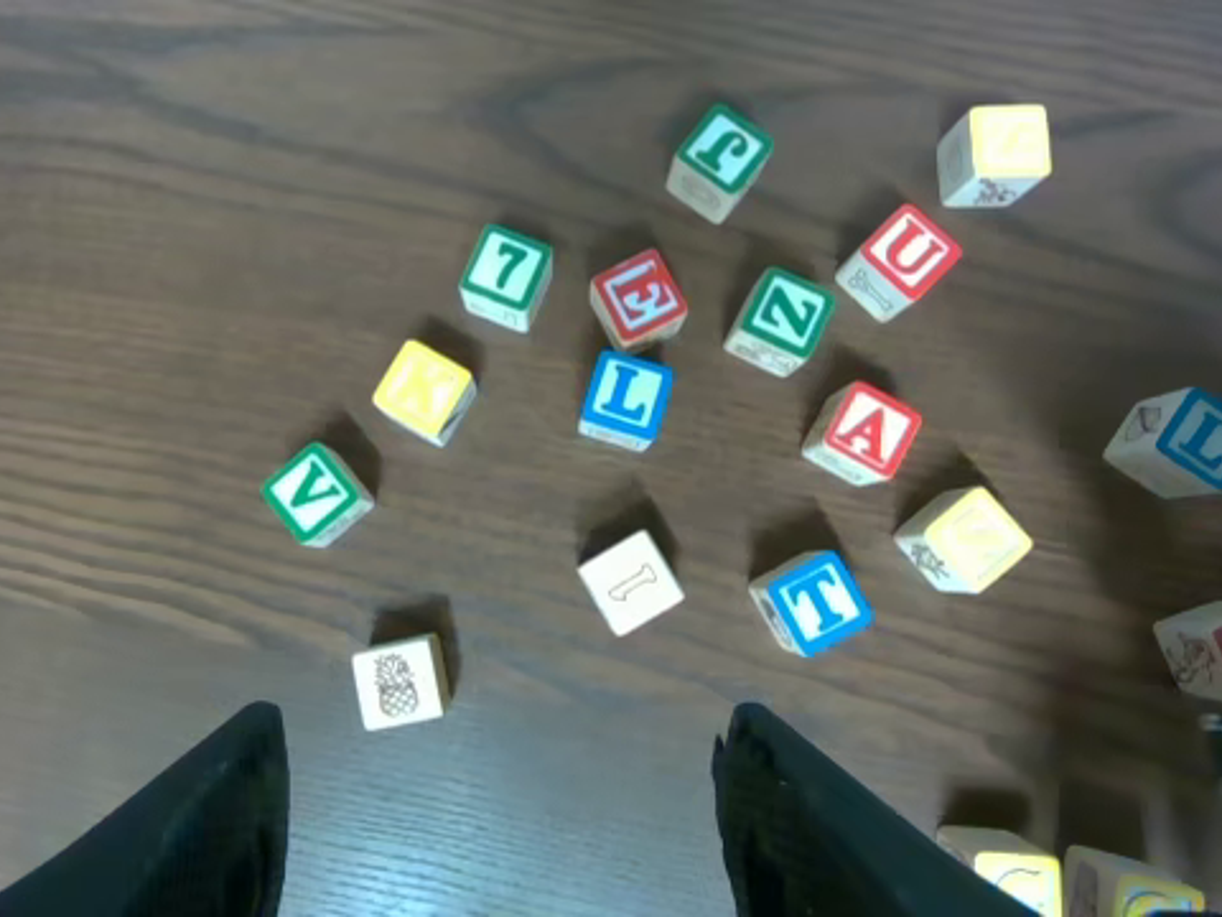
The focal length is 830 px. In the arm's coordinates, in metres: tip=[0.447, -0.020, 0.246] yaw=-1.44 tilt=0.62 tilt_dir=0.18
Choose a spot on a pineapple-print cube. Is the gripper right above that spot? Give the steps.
Pineapple-print cube: pixel (403, 683)
Spot straight below the gripper: (513, 639)
Error right in the image ≈ -0.041 m
Error up in the image ≈ -0.015 m
Image right, in the arm's axes = (cos(yaw), sin(yaw)) = (cos(-1.44), sin(-1.44)) = (0.130, -0.991)
Image up, in the arm's axes = (-sin(yaw), cos(yaw)) = (0.991, 0.130)
Move = error right × image right + error up × image up = -0.041 × (0.130, -0.991) + (-0.015) × (0.991, 0.130) = (-0.020, 0.039) m
Target = tip + move = (0.447, -0.020) + (-0.020, 0.039) = (0.427, 0.019) m
Distance to move = √((-0.020)² + 0.039²) = 0.044 m
Lined up (within 0.02 m)? 0.044 ≥ 0.02, so no
